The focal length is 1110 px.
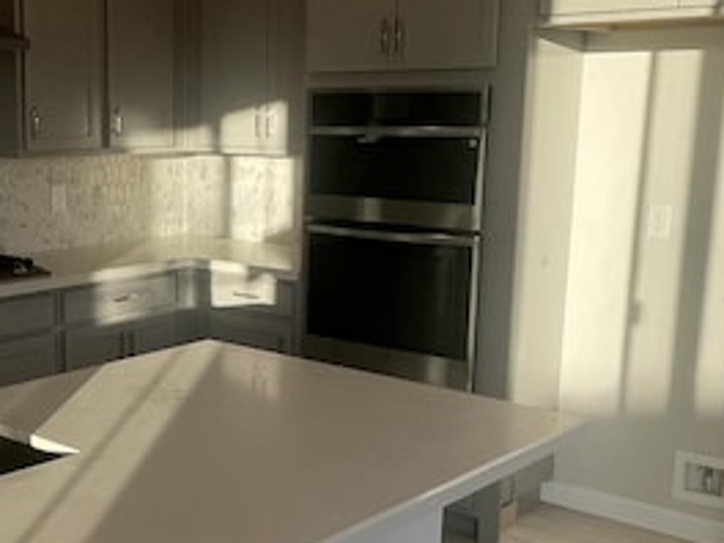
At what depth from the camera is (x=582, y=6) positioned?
3.74 meters

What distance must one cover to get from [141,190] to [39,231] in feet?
1.99

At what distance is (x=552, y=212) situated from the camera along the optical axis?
420cm

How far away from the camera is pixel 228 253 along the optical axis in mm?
4782

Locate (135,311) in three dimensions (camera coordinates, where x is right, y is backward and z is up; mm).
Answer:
(-908, -4392, -158)

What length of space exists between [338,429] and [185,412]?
325 mm

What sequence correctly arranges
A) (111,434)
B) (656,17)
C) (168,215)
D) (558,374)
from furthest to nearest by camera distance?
1. (168,215)
2. (558,374)
3. (656,17)
4. (111,434)

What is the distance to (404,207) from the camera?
13.3 feet

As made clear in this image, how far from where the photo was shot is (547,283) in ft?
13.8

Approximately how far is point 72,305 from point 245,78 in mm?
1283

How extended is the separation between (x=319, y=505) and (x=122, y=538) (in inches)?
13.4

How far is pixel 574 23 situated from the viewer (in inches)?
149

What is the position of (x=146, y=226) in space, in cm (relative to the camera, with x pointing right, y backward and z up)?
(-101, -515, 21)

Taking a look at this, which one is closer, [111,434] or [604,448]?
[111,434]

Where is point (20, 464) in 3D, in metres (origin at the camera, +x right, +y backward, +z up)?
(-0.67, -2.11, -0.38)

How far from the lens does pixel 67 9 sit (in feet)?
14.1

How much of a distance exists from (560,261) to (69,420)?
8.34ft

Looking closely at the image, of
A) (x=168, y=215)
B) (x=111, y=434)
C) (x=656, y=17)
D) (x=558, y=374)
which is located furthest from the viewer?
(x=168, y=215)

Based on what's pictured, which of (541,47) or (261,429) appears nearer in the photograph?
(261,429)

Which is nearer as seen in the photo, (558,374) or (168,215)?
(558,374)

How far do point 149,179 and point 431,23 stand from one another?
5.67ft

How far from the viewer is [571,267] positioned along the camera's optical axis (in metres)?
4.45

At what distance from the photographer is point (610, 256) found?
4.37 meters
